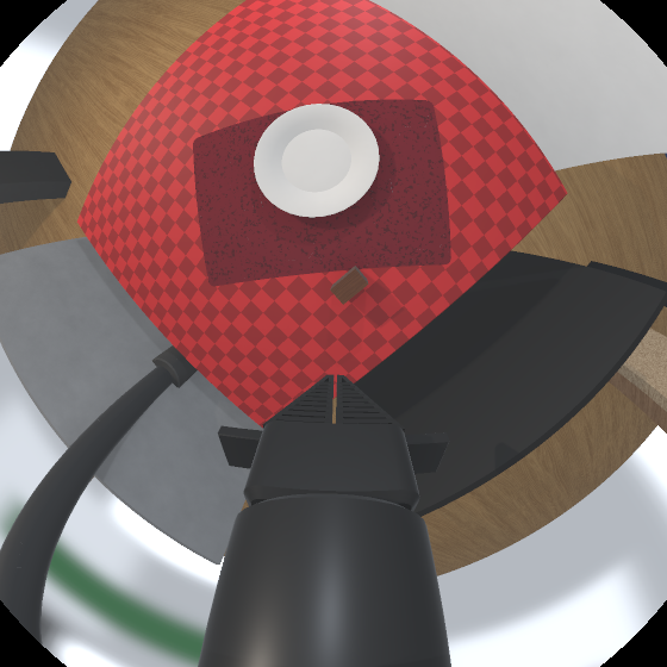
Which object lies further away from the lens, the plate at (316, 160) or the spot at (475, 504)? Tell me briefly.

That would be the spot at (475, 504).

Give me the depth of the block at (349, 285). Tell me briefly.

The depth is 14.5 inches.

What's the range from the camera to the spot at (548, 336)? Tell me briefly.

15.9 inches from the camera.

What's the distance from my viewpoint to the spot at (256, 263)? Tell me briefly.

About 16.2 inches.

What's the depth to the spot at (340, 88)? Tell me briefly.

About 11.6 inches.

